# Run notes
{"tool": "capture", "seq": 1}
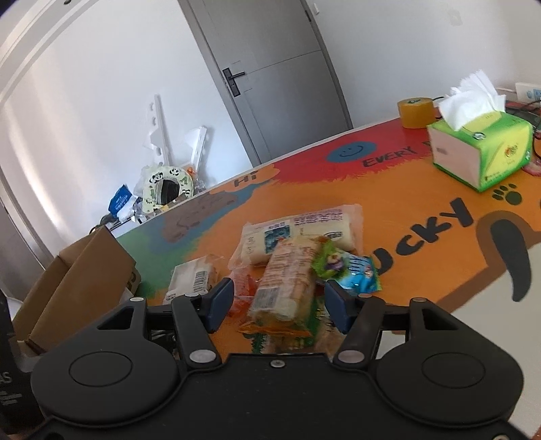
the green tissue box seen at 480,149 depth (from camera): 0.18 m
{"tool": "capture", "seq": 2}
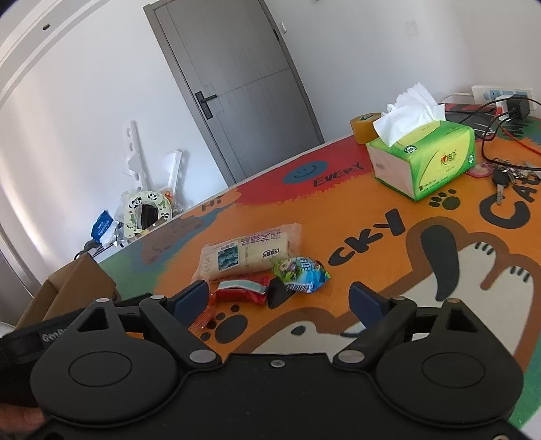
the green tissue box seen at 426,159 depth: 0.24 m
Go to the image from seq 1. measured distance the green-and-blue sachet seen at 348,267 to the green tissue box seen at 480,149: 0.18 m
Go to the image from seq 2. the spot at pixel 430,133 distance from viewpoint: 0.25 m
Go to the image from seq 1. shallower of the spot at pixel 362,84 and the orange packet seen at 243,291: the orange packet seen at 243,291
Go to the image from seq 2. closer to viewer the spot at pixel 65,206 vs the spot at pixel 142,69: the spot at pixel 142,69
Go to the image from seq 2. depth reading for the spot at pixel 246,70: 1.63 m
